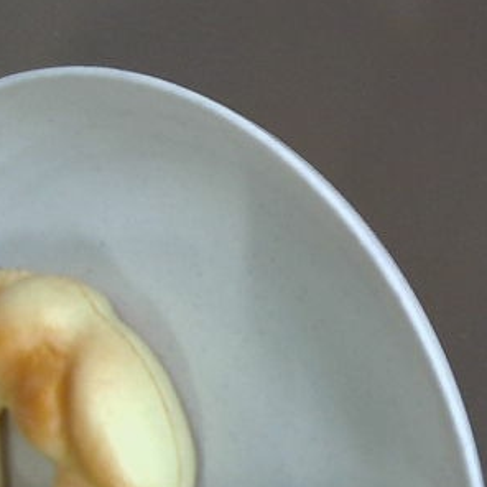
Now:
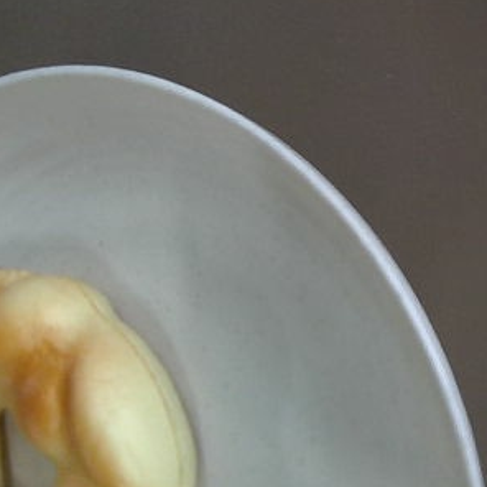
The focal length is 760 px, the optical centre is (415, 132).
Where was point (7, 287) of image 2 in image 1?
moved
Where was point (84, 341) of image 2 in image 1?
moved
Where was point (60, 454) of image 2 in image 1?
moved
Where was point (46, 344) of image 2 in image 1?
moved
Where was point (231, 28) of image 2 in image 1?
out of view
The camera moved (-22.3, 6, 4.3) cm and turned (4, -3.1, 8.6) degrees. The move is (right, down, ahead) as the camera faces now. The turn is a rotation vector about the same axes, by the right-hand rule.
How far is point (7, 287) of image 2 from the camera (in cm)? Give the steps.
Match in image 1: it moved, so can't triangulate
Estimated depth: about 17.7 cm
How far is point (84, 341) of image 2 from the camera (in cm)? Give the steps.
Match in image 1: it moved, so can't triangulate
Estimated depth: about 17.0 cm
